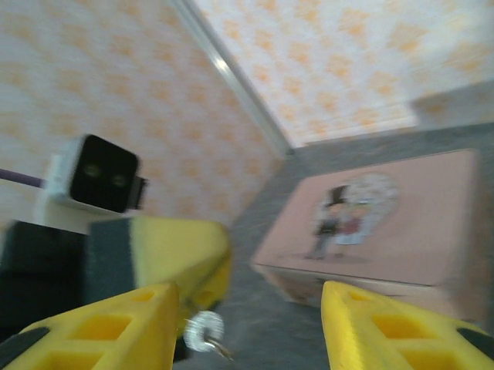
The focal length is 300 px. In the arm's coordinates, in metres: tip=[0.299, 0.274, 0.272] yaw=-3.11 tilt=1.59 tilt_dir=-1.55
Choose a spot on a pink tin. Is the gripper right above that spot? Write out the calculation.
Pink tin: pixel (386, 223)
Going straight down, the gripper lands: below the picture
Error right in the picture: about 0.057 m
Error up in the picture: about 0.197 m
Picture right, in the arm's axes = (cos(yaw), sin(yaw)) = (cos(-3.11), sin(-3.11)) = (-1.000, -0.032)
Picture up, in the arm's axes = (-sin(yaw), cos(yaw)) = (0.032, -1.000)
Move = error right * picture right + error up * picture up = 0.057 * (-1.000, -0.032) + 0.197 * (0.032, -1.000) = (-0.051, -0.199) m
Goal = tip + move = (0.299, 0.274) + (-0.051, -0.199) = (0.248, 0.075) m
Distance to move = sqrt((-0.051)^2 + (-0.199)^2) = 0.205 m
Lined up (within 0.02 m)? 0.205 >= 0.02, so no
